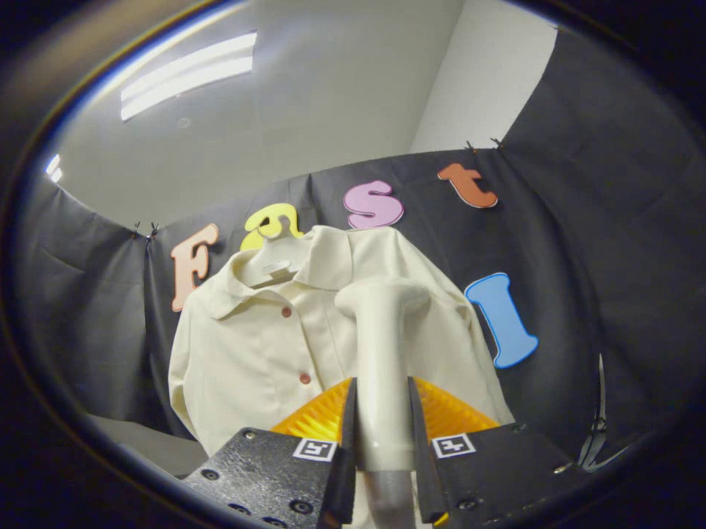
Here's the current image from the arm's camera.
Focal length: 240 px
In this picture, how far from the camera is the soft shirt at (255,353)? [centimeters]
Answer: 27.0 centimeters
The surface at (298,243) or the surface at (392,143): which one is nearer the camera?
Answer: the surface at (298,243)
What's the z-distance of the surface at (386,232) from the camera? [centimeters]
Answer: 38.4 centimeters
What depth would a depth sensor at the camera report for the surface at (434,396)? [centimeters]
Answer: 10.6 centimeters
Which is further off, the surface at (382,432) or the surface at (575,239)?
Answer: the surface at (575,239)
Report the depth value at the surface at (284,288). [centimeters]
Answer: 30.7 centimeters
